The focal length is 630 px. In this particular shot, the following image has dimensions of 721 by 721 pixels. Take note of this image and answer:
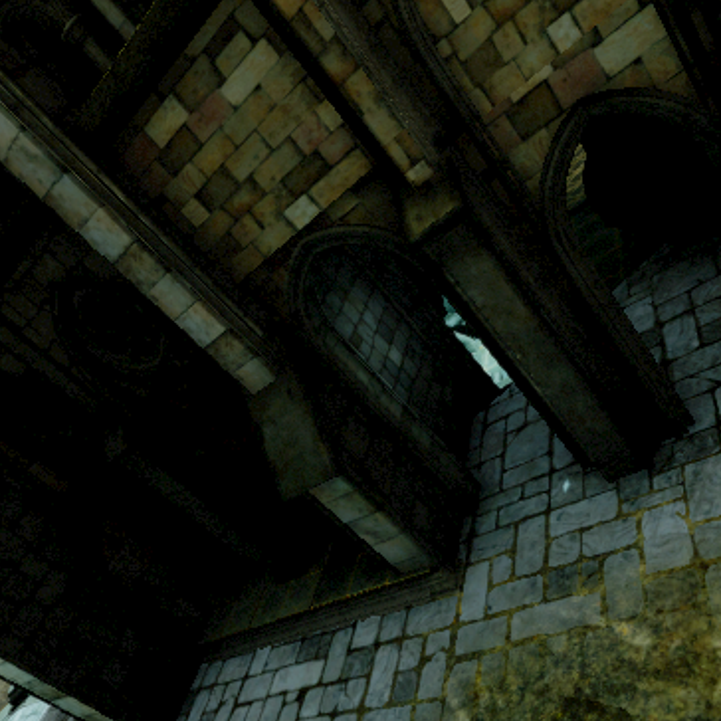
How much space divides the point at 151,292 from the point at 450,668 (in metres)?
5.62

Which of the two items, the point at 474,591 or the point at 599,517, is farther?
the point at 474,591

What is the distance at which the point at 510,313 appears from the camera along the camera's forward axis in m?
6.70

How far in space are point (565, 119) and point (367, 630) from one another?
6772 mm

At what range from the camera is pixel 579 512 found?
7618mm

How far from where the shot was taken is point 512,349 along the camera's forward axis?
6934 mm

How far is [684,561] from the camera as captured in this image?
6.12m

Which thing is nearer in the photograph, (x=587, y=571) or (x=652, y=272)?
(x=587, y=571)

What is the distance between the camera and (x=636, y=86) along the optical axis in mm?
5662

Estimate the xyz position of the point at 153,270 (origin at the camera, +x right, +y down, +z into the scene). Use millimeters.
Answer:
(-2264, -923, 7287)

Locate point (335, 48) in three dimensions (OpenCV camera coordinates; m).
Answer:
(-0.20, -2.53, 5.83)

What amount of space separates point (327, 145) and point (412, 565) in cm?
535

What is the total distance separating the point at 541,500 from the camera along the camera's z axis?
826 centimetres

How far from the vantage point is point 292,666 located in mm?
9246

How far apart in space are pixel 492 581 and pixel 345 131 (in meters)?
5.41

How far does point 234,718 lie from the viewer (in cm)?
927

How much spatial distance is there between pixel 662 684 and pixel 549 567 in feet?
6.79

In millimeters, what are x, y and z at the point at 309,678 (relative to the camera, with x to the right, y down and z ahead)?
(-747, 4714, 8737)

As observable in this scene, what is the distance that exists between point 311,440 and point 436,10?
433cm

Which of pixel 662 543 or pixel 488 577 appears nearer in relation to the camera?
pixel 662 543

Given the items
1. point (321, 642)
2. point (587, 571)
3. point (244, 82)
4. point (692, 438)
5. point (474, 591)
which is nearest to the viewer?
point (244, 82)

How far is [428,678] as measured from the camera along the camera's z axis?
23.6ft

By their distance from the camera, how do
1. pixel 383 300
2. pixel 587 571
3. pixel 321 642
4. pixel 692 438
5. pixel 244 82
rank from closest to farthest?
1. pixel 244 82
2. pixel 587 571
3. pixel 692 438
4. pixel 321 642
5. pixel 383 300
